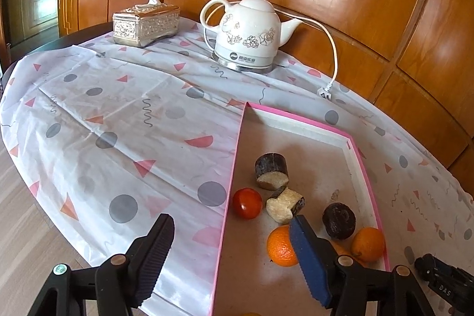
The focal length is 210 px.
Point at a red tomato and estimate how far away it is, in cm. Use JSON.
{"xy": [247, 202], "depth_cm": 19.5}
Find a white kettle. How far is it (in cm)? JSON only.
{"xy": [249, 37], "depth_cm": 38.6}
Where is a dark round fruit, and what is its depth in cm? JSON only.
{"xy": [338, 220], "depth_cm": 20.0}
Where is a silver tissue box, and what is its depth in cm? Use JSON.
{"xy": [144, 23], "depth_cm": 41.3}
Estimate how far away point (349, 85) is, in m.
0.48
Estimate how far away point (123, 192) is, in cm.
19.5
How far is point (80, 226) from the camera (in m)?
0.18
